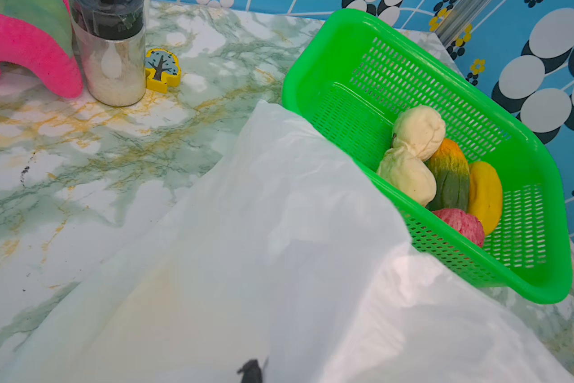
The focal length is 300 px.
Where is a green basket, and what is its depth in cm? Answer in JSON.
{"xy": [362, 73], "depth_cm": 47.3}
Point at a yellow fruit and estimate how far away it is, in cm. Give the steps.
Position in the image: (485, 185)
Edges: (469, 197), (502, 199)
Span in pixels = √((502 − 469)² + (199 − 197)²) = 33 px
Real span ≈ 4.7 cm
Depth = focal length × real span ÷ span in pixels = 300 × 4.7 ÷ 33 = 42.7 cm
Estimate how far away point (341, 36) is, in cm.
42.4
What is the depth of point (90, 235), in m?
0.286
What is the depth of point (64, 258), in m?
0.272
